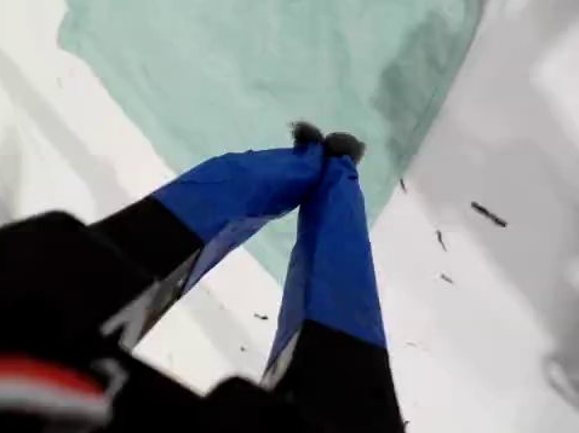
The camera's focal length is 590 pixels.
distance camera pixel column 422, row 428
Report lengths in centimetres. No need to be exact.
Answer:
28 cm.
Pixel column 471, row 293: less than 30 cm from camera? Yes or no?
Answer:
Yes.
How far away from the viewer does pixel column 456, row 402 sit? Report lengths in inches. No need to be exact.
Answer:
10 in.
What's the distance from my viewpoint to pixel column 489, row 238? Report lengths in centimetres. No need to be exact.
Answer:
23 cm.
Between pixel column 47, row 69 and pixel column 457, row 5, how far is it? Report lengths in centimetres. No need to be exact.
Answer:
34 cm.
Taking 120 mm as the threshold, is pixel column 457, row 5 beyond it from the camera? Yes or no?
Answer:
Yes.
